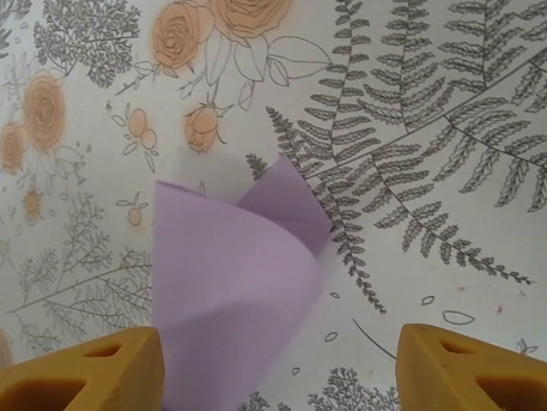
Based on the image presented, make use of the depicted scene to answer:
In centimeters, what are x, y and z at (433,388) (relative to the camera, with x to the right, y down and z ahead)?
(2.6, 2.9, 7.7)

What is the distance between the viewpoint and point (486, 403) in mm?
65

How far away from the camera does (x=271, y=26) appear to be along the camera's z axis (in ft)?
0.525

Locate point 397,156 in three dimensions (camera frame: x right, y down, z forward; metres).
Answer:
(0.037, -0.015, 0.140)

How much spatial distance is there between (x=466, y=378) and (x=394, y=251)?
0.243 ft

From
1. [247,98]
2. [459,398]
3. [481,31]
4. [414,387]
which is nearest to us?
[459,398]

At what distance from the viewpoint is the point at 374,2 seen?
0.453 ft

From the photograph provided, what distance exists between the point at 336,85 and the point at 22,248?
222 mm

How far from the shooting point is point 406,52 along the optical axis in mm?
134

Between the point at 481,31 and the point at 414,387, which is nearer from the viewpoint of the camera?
the point at 414,387

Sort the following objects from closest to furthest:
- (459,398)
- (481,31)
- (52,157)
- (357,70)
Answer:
1. (459,398)
2. (481,31)
3. (357,70)
4. (52,157)

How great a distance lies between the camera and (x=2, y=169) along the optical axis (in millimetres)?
283

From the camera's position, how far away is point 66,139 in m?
0.239

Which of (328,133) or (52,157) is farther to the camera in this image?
(52,157)

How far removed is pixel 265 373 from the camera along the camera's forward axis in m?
0.179

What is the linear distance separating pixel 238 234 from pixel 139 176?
7.0 cm

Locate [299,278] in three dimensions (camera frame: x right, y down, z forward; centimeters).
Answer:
(0.9, 2.4, 15.8)

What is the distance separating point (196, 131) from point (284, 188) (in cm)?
4.6

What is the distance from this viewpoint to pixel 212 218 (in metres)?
0.168

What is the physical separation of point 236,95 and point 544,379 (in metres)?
0.133

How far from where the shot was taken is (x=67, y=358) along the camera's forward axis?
79 millimetres

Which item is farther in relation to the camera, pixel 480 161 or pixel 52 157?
pixel 52 157
